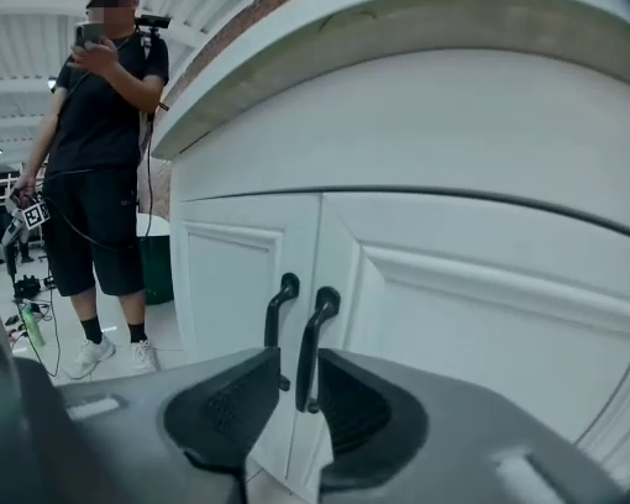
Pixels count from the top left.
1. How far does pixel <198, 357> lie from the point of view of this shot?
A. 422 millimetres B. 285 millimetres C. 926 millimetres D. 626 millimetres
B
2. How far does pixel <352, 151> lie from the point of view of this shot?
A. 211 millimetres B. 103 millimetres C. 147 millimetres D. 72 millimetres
B
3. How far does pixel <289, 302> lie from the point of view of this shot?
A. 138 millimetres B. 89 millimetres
A
